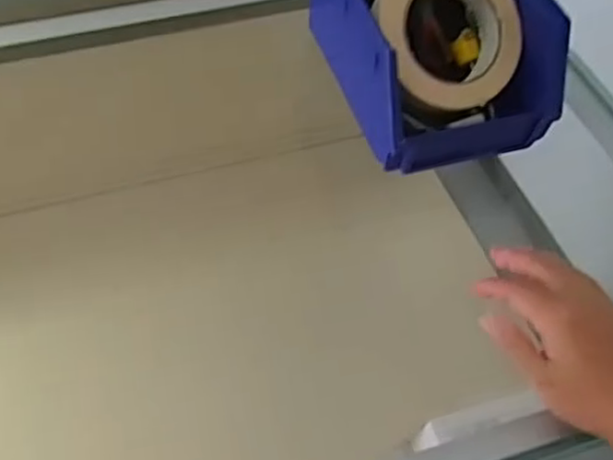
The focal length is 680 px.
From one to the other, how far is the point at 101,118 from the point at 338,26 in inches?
15.97

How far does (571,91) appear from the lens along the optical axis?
634mm

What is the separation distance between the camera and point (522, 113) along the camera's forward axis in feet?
1.717

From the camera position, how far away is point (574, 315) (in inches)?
17.41

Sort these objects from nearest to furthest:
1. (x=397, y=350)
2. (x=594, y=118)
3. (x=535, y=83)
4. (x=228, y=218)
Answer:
1. (x=535, y=83)
2. (x=594, y=118)
3. (x=397, y=350)
4. (x=228, y=218)

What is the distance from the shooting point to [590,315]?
17.36 inches

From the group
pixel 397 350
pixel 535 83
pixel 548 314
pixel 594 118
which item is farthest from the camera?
pixel 397 350

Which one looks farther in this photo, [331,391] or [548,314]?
[331,391]

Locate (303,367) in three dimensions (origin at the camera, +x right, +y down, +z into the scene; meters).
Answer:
(-0.007, 0.168, 0.836)

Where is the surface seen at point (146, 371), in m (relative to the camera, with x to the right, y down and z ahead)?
(-0.207, 0.180, 0.854)

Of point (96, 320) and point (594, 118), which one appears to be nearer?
point (594, 118)

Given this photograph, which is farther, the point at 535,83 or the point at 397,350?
the point at 397,350

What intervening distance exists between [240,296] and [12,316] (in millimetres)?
282

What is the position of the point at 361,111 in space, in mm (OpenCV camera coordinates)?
(42, -95, 554)

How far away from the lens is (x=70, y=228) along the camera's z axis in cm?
85.0

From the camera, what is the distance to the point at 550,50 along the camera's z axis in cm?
50.9

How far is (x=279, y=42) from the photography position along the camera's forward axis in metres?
0.820

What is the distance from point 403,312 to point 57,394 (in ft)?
1.412

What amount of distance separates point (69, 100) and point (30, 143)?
0.236 ft

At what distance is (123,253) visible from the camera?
34.08 inches

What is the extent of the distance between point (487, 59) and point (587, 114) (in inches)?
5.37

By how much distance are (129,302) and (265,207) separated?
214 mm

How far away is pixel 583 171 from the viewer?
0.636m
